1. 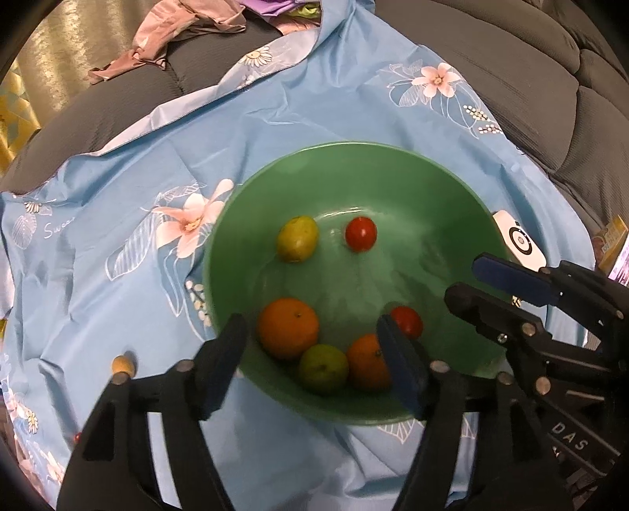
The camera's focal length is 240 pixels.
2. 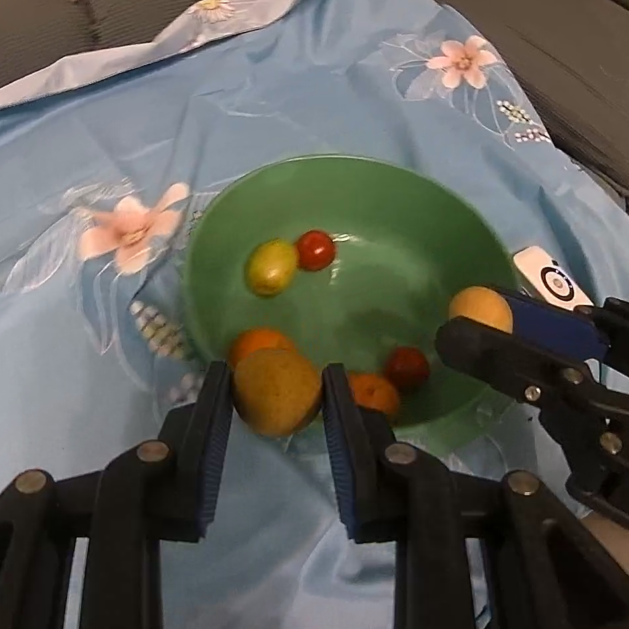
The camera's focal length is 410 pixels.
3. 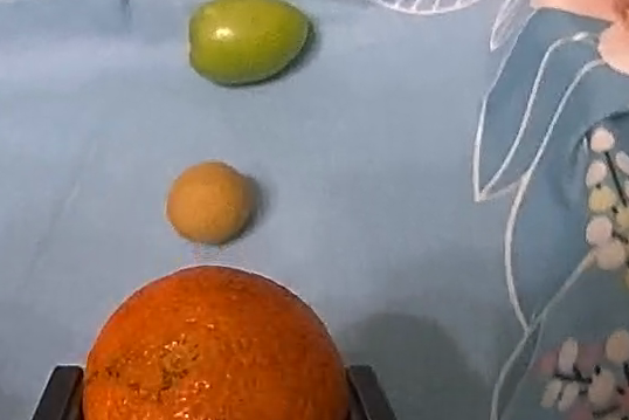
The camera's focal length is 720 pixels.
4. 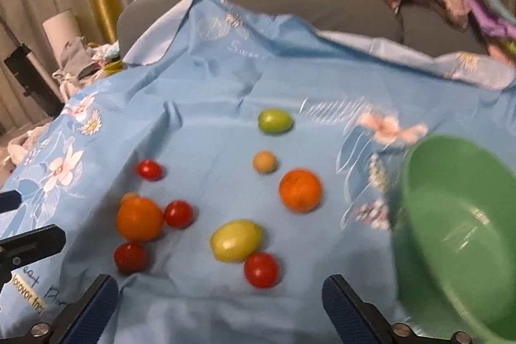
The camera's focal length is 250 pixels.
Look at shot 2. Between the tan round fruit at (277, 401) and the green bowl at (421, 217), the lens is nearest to the tan round fruit.
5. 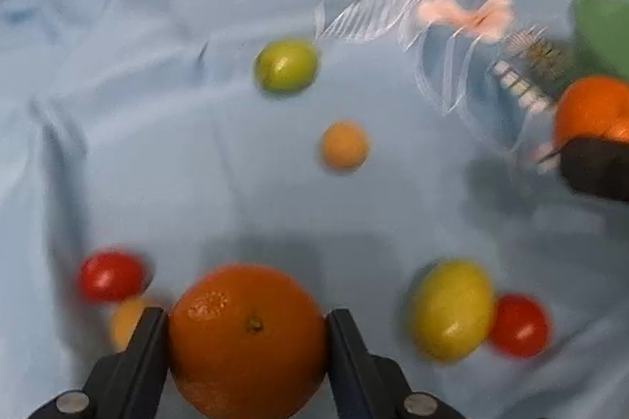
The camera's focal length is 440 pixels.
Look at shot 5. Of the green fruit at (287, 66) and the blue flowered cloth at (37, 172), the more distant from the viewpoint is the green fruit.
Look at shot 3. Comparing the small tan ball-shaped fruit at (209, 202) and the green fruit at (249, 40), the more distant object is the green fruit.
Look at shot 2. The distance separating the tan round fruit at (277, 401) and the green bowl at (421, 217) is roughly 0.233 m.
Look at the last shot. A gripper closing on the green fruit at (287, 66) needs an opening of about 0.041 m.
